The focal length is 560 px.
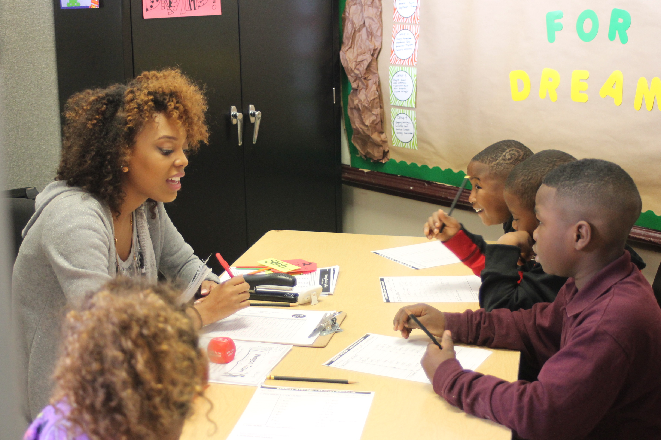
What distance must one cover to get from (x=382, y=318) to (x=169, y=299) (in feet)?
2.51

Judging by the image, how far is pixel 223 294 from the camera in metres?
1.29

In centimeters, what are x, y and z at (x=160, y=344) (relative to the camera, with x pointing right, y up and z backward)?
(-17, -12, -55)

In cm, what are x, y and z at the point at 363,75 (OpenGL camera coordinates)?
(17, 75, -291)

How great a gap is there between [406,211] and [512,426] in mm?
2135

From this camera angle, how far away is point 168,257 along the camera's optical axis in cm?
165

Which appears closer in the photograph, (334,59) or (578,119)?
(578,119)

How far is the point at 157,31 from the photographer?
2260 millimetres

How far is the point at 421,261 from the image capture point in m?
1.79

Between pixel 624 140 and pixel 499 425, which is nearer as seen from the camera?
pixel 499 425

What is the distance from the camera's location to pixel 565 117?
7.21 ft

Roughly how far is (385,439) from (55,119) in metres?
2.09

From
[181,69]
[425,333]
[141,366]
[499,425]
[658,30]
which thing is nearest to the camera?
[141,366]

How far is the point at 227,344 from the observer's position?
3.64 ft

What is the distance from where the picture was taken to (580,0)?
2.09 metres

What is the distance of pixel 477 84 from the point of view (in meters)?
2.48

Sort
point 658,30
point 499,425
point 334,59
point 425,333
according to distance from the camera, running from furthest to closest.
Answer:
point 334,59, point 658,30, point 425,333, point 499,425

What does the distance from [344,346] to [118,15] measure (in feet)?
5.50

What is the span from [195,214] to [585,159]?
182cm

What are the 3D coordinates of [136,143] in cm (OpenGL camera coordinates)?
(-47, 18, -134)

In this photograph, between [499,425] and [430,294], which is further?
[430,294]

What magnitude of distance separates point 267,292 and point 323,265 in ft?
1.08

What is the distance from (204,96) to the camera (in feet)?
8.02
